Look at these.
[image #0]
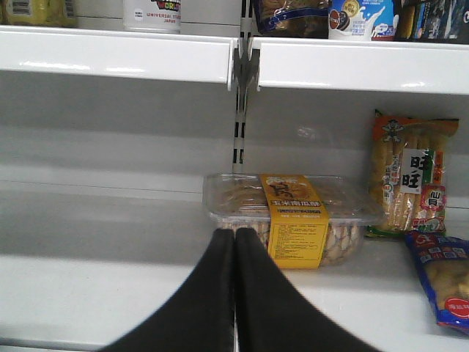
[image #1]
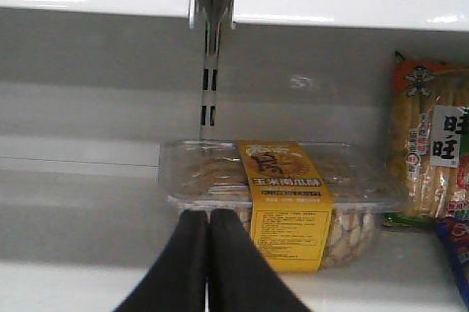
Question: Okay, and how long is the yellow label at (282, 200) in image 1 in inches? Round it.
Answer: 6 inches

